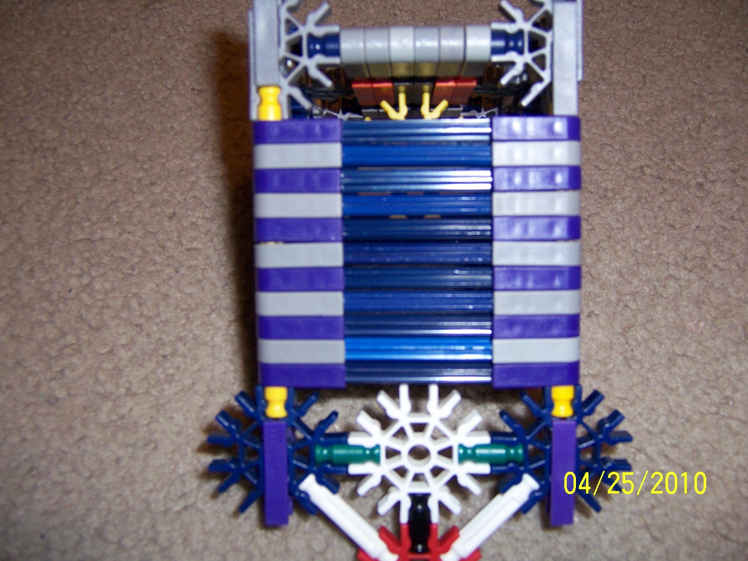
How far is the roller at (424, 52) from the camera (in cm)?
18.6
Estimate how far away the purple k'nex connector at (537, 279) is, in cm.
18.7
